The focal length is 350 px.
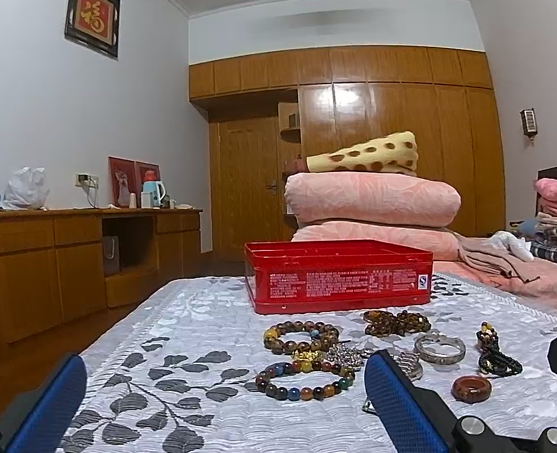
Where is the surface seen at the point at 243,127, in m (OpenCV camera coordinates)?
(-0.418, -1.276, 4.319)

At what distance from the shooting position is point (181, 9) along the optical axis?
12.012 ft

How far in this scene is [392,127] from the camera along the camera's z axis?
3470mm

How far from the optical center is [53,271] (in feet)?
4.798

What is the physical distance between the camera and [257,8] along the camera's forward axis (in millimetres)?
3740

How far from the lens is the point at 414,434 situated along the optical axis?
0.073 m

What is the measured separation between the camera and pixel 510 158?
120.11 inches

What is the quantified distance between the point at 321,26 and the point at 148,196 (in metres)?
2.850

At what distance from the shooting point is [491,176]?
325.6 cm

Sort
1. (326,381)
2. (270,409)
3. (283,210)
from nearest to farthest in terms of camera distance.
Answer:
(270,409) → (326,381) → (283,210)

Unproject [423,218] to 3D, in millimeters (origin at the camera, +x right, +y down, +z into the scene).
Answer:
(522, -35, 1167)

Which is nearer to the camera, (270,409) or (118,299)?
(270,409)

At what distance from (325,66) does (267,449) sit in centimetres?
397.0

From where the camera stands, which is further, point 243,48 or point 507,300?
point 243,48

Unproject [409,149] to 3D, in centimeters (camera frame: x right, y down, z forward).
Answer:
(50.8, -29.6, 124.7)

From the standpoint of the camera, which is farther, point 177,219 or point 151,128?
point 151,128

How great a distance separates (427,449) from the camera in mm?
65

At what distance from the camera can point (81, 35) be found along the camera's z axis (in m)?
2.103

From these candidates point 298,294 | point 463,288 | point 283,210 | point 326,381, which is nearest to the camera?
point 326,381

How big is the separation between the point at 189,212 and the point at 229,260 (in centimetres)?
140.1

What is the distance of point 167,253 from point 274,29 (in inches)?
116.10

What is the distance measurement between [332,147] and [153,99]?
1922mm

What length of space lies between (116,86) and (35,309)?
2093 millimetres
